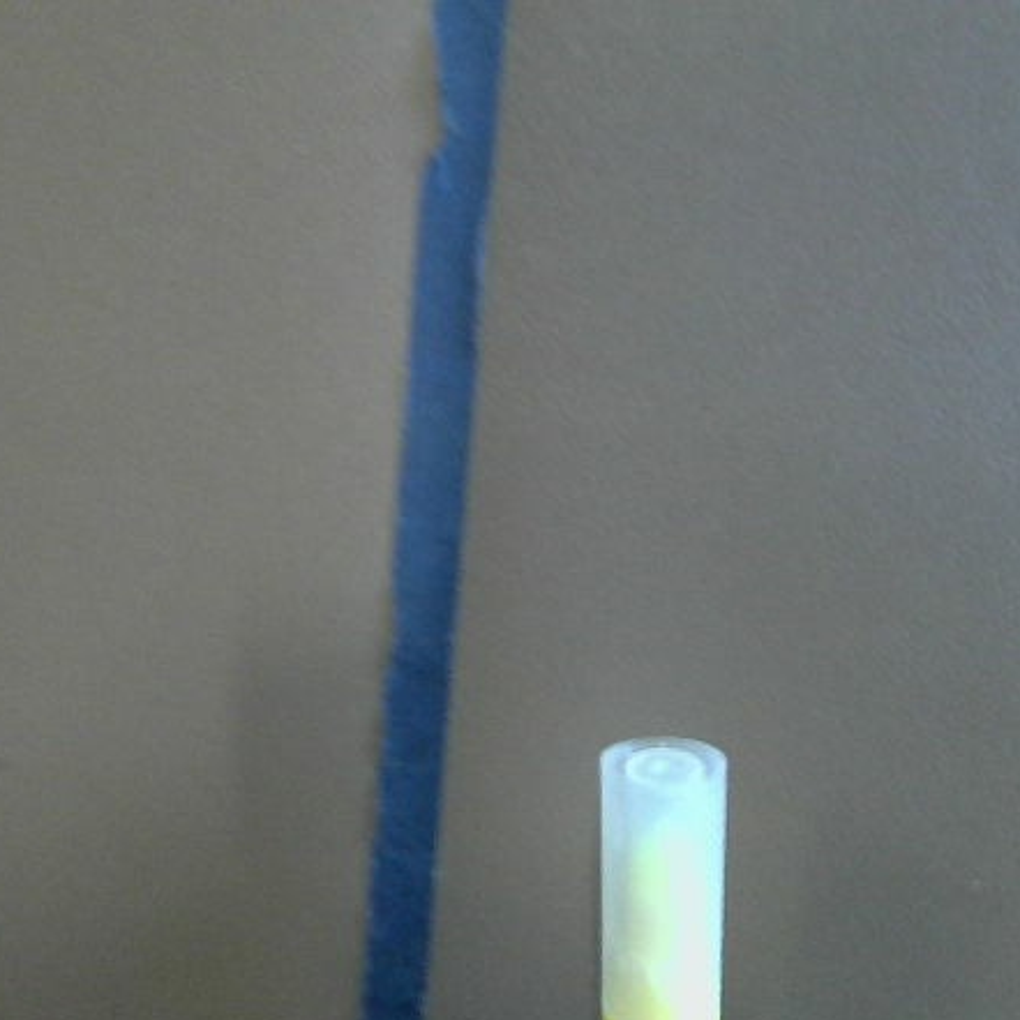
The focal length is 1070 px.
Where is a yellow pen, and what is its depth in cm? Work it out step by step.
Position in the image: (663, 785)
Edges: (603, 923), (721, 923)
Apparent size = 721 - 603 = 118 px
Physical size: about 1.5 cm
Distance = focal length * physical size / apparent size = 1070 * 1.5 / 118 = 13.6 cm
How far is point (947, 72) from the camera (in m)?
0.148
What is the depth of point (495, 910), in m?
0.163
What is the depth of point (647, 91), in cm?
14.8
